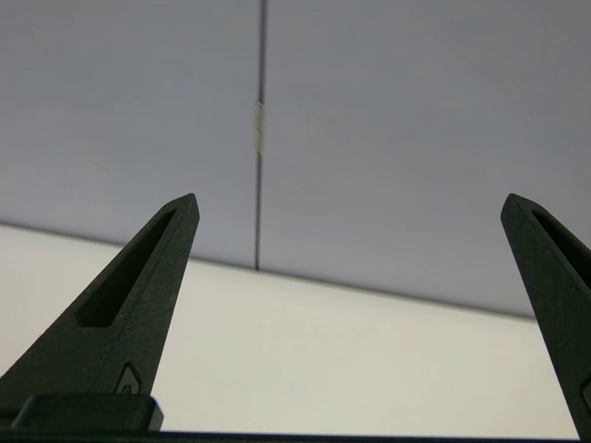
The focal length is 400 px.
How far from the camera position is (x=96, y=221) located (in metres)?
0.432

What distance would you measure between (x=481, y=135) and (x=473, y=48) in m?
0.065

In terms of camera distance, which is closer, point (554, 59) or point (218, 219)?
point (554, 59)

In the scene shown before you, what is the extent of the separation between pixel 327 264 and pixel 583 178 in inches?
9.38

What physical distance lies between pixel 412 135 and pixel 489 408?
0.265 meters

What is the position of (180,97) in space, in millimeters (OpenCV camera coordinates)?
(-87, -95, 307)

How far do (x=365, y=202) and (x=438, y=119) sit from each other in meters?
0.097

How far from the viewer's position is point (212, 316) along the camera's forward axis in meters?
0.407

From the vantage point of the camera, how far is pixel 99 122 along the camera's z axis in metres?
0.337

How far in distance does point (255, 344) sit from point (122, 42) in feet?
0.916

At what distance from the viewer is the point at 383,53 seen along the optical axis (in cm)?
25.7

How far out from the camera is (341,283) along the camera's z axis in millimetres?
439

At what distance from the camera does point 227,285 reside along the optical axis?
43.5 centimetres

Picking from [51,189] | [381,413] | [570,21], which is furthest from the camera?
[51,189]

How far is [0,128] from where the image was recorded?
36.1 cm

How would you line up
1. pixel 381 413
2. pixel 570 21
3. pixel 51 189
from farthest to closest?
pixel 51 189, pixel 381 413, pixel 570 21

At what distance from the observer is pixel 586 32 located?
0.227 metres

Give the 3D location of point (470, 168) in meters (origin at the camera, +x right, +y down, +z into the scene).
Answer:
(0.138, -0.042, 0.307)

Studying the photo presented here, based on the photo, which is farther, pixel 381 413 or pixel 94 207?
pixel 94 207

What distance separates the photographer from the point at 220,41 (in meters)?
0.271

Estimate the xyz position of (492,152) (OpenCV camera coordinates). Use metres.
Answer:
(0.149, -0.052, 0.294)

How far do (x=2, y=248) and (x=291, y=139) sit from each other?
356 mm

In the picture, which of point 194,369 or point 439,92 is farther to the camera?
point 194,369
